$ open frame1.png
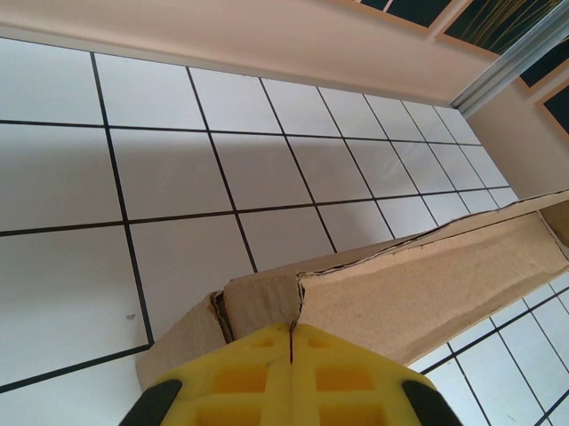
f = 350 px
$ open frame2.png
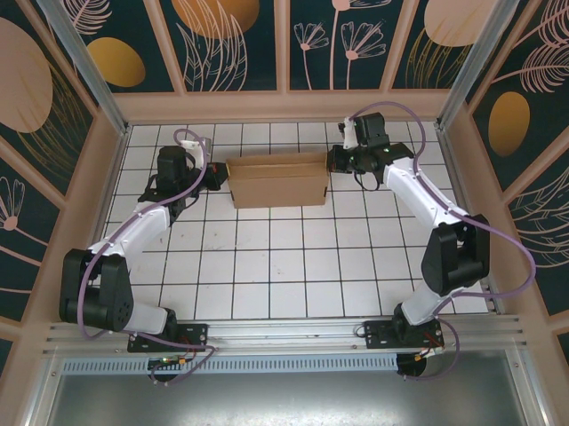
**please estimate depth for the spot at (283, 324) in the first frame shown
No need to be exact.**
The spot at (283, 324) in the first frame shown sits about 0.09 metres away.

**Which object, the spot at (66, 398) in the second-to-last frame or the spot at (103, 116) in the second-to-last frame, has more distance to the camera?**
The spot at (103, 116) in the second-to-last frame is farther.

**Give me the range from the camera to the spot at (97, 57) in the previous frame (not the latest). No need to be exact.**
Depth: 0.36 metres.

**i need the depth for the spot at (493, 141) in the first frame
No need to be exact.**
Looks like 0.76 metres.

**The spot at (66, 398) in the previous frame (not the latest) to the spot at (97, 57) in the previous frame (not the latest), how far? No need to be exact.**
0.31 metres or so.

